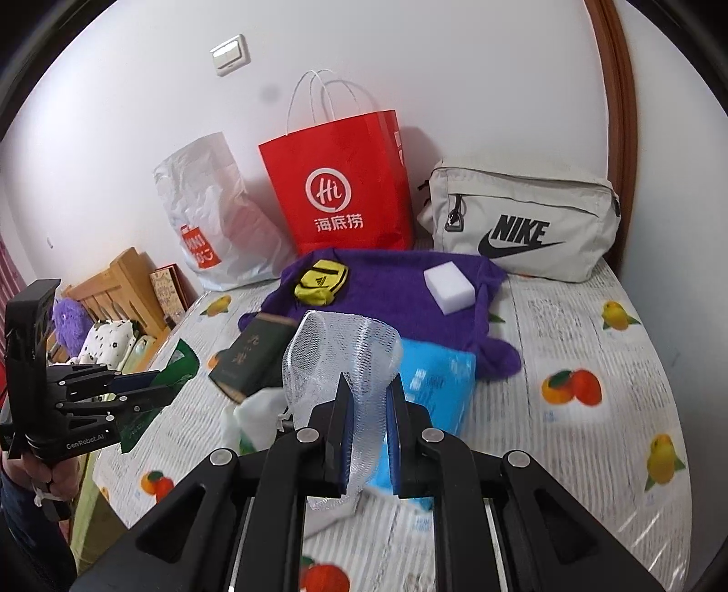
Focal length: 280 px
the spot at pixel (150, 171) or the spot at pixel (288, 136) in front: The spot at pixel (288, 136).
straight-line distance the spot at pixel (515, 115) to the spot at pixel (150, 171): 96 centimeters.
the spot at pixel (311, 168) distance from lens: 43 centimeters.
the spot at pixel (484, 120) depth value: 42 centimeters.
the spot at pixel (484, 120) / the spot at pixel (508, 332) distance: 40 centimeters.
the spot at pixel (508, 332) depth: 34 centimeters.
